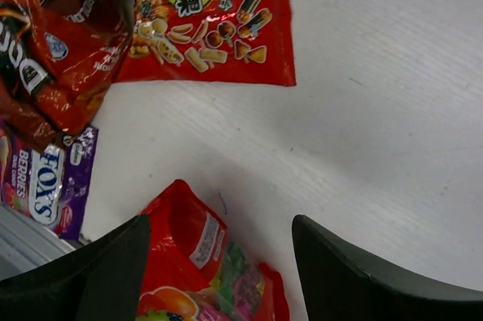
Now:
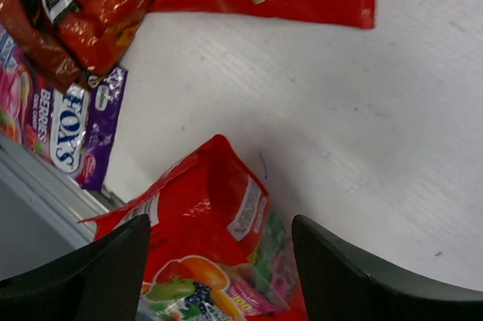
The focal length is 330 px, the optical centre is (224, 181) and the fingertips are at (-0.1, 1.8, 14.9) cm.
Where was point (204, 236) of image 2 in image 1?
[170, 268]
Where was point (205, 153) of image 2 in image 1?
[167, 196]
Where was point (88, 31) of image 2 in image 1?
[62, 99]
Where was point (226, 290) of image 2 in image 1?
[196, 316]
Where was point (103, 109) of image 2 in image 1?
[77, 164]
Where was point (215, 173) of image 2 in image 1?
[176, 212]
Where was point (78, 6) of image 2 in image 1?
[53, 78]
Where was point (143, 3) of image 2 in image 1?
[108, 76]
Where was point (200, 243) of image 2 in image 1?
[167, 275]
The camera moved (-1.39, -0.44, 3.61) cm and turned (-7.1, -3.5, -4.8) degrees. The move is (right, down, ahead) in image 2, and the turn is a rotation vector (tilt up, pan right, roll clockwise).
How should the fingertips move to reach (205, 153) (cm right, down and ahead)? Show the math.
Same point in image 1: (167, 196)
Lens distortion: small
Without the rotation = (167, 196) rotated by (7.1, 3.5, 4.8) degrees = (188, 151)
Parallax in x = 188 - 205 = -17 px
Pixels from centre = 188 - 224 = -36 px
Depth = (focal length · move right - pixels from centre · move ahead) / parallax = (330 · (-1.39) - (-36) · 3.61) / (-17) = (-458.7 - (-129.96)) / (-17) = -328.74 / (-17) = 19.3 cm
Right of the camera = (x - centre x) · depth / focal length = (205 - 224) · 19.3 / 330 = -1.1 cm
Down from the camera = (y - centre y) · depth / focal length = (153 - 181) · 19.3 / 330 = -1.6 cm
Offset = (right, down, depth) - fingertips = (-1.1, -1.6, 19.3) - (-0.1, 1.8, 14.9) = (-1.0, -3.4, 4.4) cm
If I closed now, would that point be between the fingertips? no
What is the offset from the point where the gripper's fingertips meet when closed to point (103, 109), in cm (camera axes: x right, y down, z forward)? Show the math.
Same point in image 1: (77, 164)
Lens distortion: small
Without the rotation = (77, 164) rotated by (7.1, 3.5, 4.8) degrees = (102, 112)
Parallax in y = 112 - 109 = 3 px, too small to triangulate
Estimated depth ≈ 30.1 cm
Right of the camera = (x - centre x) · depth / focal length = (103 - 224) · 30.1 / 330 = -11.0 cm
Down from the camera = (y - centre y) · depth / focal length = (109 - 181) · 30.1 / 330 = -6.6 cm
Offset = (right, down, depth) - fingertips = (-11.0, -6.6, 30.1) - (-0.1, 1.8, 14.9) = (-10.9, -8.4, 15.2) cm
If I closed now, would that point be between the fingertips? no
